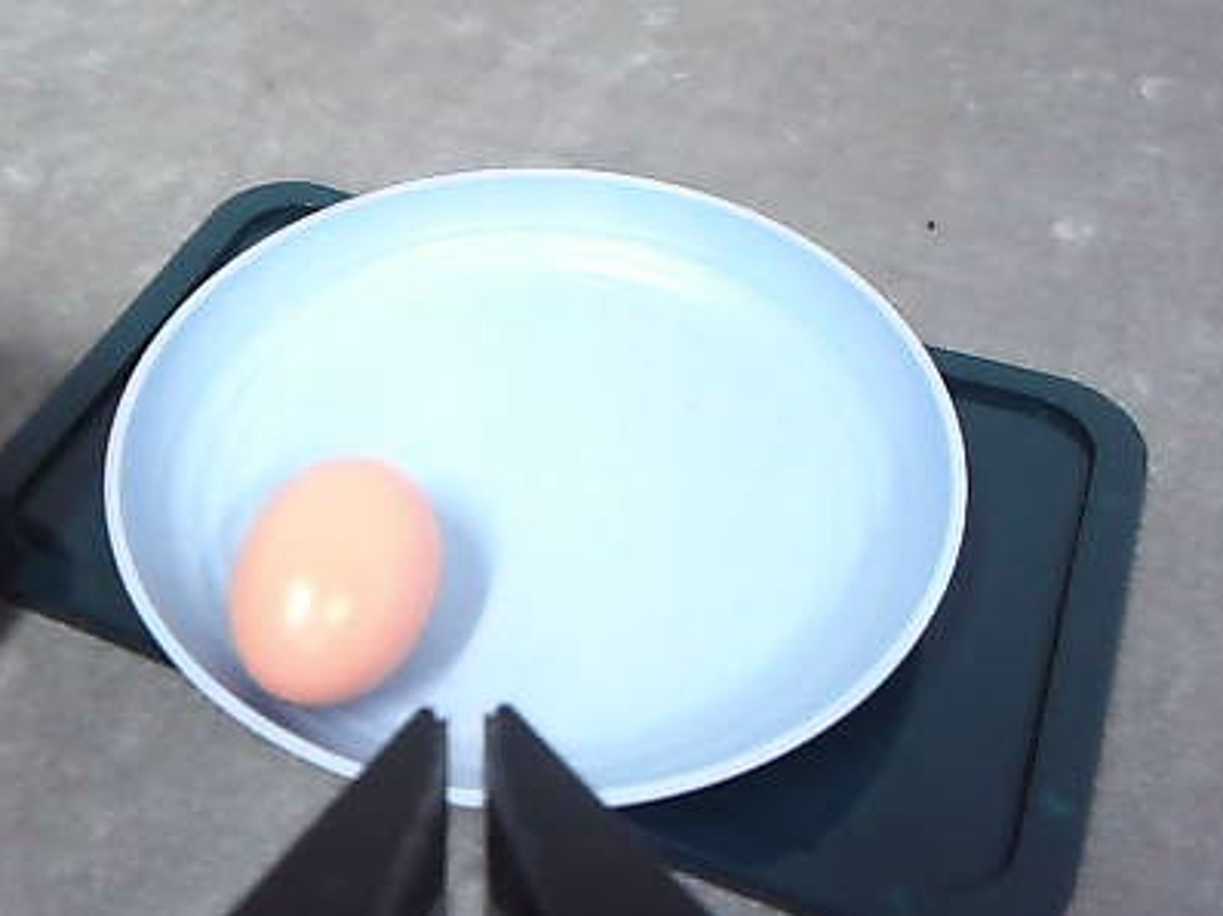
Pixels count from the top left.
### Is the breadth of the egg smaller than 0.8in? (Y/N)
N

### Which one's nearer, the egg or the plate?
That's the egg.

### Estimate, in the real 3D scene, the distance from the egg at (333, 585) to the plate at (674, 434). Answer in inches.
Approximately 4.4in.

